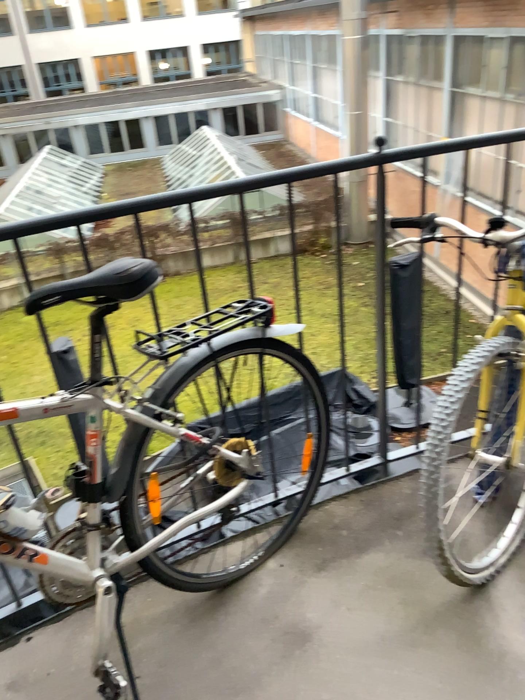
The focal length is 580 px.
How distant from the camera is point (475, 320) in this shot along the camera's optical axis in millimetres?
1687

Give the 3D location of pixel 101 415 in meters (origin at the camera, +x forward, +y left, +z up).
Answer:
(1.23, 0.34, -0.16)

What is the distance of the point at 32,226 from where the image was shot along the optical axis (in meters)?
1.20

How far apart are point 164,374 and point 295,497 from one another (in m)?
0.69

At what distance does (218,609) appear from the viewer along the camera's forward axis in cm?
150

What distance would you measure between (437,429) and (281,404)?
0.43 m

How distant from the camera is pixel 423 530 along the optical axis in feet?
5.45

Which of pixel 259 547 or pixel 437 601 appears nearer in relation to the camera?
pixel 437 601

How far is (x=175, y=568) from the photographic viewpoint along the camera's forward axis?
4.98ft

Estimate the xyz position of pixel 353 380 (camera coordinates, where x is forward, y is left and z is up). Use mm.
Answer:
(1758, -277, -114)

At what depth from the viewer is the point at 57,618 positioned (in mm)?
1535

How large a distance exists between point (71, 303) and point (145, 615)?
0.85 metres

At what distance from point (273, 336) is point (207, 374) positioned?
8.1 inches

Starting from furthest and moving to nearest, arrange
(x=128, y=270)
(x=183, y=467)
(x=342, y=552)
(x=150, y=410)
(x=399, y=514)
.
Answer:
(x=399, y=514), (x=342, y=552), (x=183, y=467), (x=150, y=410), (x=128, y=270)

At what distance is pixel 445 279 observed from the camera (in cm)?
172

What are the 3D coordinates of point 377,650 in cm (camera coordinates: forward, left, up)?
(137, -27, -73)

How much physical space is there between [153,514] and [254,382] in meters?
0.41

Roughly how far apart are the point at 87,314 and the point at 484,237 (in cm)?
97

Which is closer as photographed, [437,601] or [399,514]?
[437,601]

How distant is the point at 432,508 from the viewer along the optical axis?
1.45m

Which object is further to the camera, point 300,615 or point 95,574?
point 300,615

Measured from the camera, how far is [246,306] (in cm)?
141

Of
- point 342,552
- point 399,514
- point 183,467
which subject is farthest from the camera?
point 399,514
